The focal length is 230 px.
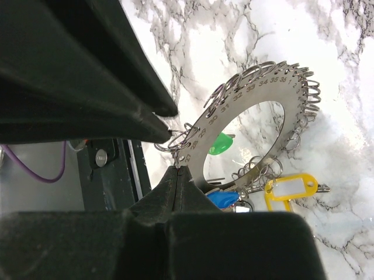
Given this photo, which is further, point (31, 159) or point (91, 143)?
point (31, 159)

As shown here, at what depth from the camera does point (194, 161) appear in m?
0.160

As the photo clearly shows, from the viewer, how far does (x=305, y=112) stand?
22.4 centimetres

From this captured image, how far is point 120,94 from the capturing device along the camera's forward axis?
0.082 meters

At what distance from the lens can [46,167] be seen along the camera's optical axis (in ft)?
1.637

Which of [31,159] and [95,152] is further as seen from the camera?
[31,159]

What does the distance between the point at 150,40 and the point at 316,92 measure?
0.851ft

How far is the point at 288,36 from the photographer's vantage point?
246 millimetres

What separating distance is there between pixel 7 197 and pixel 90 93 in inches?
27.86

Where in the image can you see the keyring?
(257, 92)

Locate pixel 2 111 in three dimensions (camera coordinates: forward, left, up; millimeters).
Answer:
(73, 60, 9)

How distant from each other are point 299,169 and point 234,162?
7.0 centimetres

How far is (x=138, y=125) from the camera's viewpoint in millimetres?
96

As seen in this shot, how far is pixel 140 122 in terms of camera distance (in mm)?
94

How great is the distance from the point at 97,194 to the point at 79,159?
8.7cm

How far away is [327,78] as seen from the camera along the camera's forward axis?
222mm

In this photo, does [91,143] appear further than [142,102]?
Yes

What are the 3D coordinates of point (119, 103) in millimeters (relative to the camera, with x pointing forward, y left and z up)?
(81, 24, 13)
